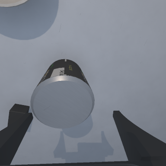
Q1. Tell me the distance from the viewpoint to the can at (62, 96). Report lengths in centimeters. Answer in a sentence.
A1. Seen from the camera, the can at (62, 96) lies at a depth of 10.6 cm.

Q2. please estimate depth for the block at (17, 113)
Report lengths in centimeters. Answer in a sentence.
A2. The z-distance from the camera to the block at (17, 113) is 20.0 cm.

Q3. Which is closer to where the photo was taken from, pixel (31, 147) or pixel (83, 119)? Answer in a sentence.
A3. Between pixel (31, 147) and pixel (83, 119), the one that comes first in depth is pixel (83, 119).

